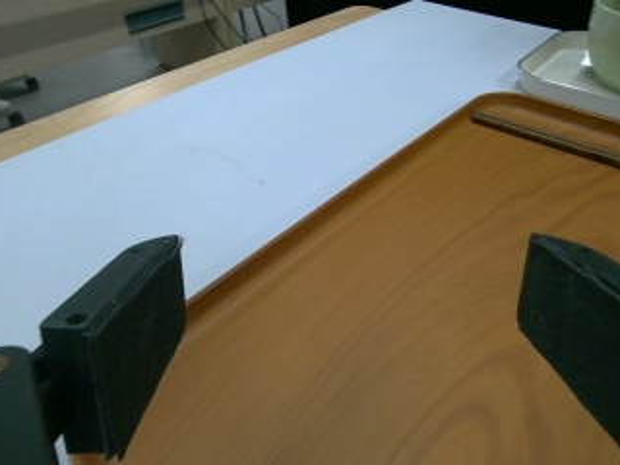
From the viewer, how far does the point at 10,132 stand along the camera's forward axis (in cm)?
38.3

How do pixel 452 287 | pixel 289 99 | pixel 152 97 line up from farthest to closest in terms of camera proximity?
pixel 152 97 → pixel 289 99 → pixel 452 287

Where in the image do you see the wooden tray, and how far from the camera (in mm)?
[436,291], 211 mm

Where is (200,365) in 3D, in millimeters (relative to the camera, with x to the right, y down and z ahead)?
(-48, 58, 184)

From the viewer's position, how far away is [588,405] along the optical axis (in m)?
0.077

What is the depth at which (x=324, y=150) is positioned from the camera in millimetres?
313

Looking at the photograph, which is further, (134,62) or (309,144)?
(134,62)

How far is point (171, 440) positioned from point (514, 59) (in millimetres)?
456

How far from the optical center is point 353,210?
0.257 meters

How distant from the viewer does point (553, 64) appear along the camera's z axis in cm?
41.3

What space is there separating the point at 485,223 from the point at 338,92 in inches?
7.89

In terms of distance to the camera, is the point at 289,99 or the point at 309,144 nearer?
the point at 309,144

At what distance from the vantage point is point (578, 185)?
0.888ft

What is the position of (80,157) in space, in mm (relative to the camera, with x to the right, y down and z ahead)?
(-173, -56, 313)

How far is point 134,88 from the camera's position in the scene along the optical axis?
17.31 inches

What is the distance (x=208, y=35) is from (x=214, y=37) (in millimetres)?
37

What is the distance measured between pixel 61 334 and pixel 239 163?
0.821 feet

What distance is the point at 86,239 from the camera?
0.249 m
